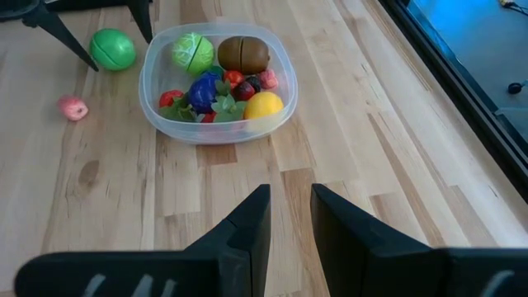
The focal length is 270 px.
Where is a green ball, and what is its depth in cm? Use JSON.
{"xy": [112, 49], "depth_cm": 31.9}
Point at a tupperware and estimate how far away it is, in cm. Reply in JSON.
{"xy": [163, 77], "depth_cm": 33.6}
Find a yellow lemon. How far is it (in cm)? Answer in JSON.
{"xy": [265, 106], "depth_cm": 28.4}
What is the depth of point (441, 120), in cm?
36.7
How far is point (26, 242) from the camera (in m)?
0.235
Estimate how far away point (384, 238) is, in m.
0.063
